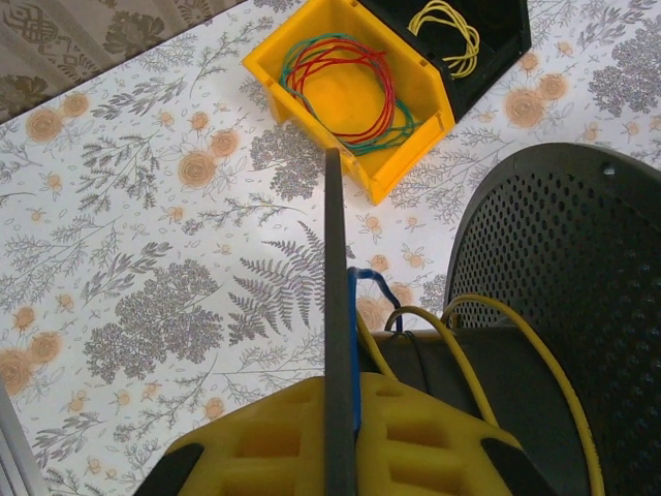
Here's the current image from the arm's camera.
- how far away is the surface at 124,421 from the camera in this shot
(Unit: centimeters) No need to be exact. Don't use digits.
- forty centimetres
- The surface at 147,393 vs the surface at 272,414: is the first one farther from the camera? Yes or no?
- yes
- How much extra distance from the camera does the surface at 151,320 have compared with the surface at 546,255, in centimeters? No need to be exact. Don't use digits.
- twenty-nine centimetres
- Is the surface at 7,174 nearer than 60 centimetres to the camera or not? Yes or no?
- yes
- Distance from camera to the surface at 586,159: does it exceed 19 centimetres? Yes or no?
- no
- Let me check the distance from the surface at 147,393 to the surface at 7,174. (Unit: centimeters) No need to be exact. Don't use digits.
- twenty-nine centimetres
